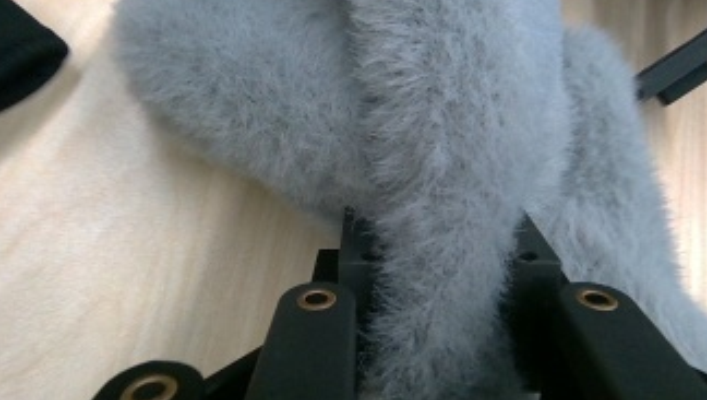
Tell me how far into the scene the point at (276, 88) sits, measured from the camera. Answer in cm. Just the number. 9.5
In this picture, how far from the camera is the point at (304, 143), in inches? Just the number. 3.7
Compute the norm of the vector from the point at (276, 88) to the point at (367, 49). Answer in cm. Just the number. 2.1
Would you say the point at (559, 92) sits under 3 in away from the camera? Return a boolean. false
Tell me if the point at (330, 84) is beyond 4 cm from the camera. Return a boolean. true
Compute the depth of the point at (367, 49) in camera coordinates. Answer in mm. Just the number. 85
